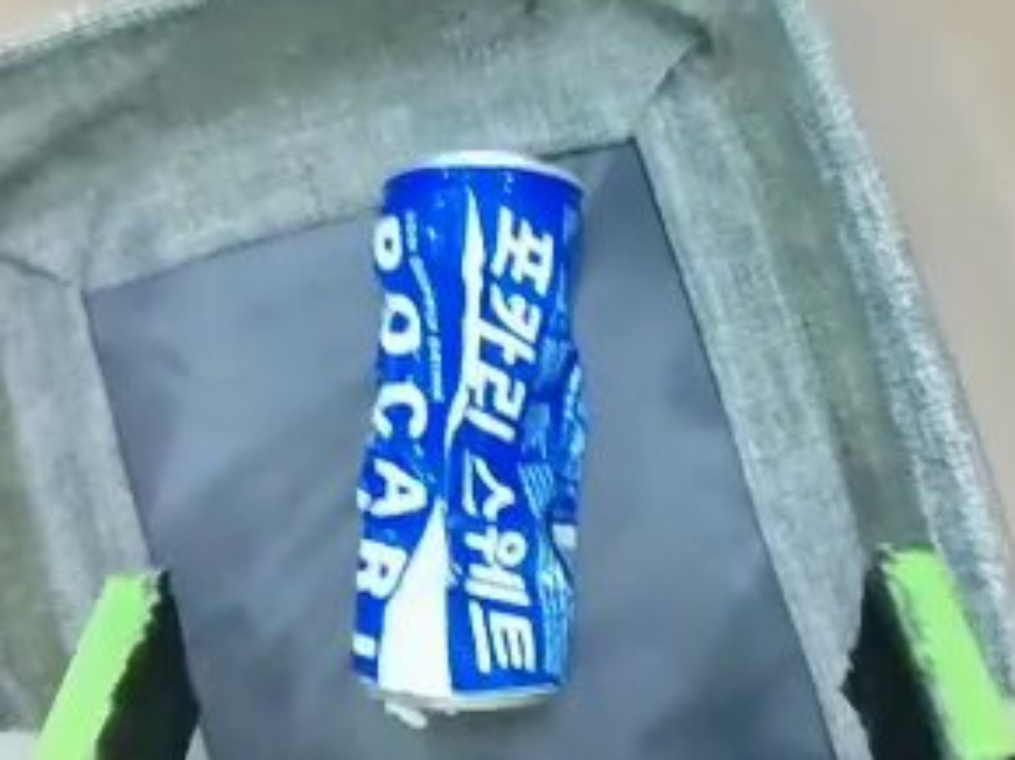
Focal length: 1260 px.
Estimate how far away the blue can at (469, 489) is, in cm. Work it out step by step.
Actual size ≈ 12.8 cm
Edges: (457, 708), (489, 156)
Apparent size = √((489 - 457)² + (708 - 156)²) = 553 px
Distance from the camera = focal length · actual size / apparent size = 1260 · 12.8 / 553 = 29.2 cm
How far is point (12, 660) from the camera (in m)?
0.265
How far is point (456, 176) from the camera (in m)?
0.292
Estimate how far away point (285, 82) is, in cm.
33.3
